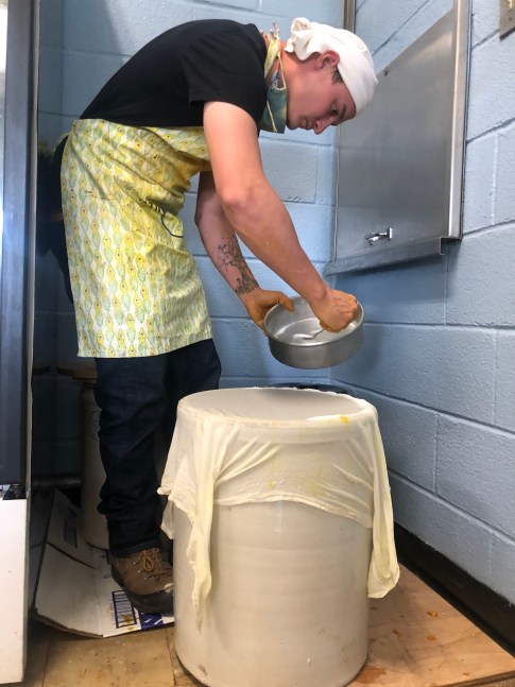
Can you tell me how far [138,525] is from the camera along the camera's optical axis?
1.05 metres

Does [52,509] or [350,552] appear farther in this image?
[52,509]

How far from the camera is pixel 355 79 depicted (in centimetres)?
95

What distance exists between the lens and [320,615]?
80 cm

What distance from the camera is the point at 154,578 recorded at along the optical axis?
1034mm

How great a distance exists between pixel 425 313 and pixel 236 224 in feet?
1.94

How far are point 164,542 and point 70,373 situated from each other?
0.47 m

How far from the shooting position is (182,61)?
2.94ft

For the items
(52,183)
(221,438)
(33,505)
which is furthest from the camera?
(52,183)

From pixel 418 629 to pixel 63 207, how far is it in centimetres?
110

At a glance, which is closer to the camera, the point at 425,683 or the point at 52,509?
the point at 425,683

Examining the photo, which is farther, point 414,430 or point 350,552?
point 414,430

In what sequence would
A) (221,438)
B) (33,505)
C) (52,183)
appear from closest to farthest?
(221,438) → (33,505) → (52,183)

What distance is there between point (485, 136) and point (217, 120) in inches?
22.5

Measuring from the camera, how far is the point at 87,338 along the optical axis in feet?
3.32

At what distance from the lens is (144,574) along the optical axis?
104 centimetres

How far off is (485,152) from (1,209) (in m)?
0.91

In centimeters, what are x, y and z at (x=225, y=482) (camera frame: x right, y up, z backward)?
(-5, -21, -79)

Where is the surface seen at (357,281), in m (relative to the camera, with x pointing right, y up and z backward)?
(0.30, 0.19, -1.57)

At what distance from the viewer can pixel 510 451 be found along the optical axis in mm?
972

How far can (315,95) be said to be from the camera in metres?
0.98

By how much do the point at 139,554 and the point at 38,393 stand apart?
0.39 m

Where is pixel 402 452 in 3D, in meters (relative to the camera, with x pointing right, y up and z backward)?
(0.37, -0.28, -1.32)
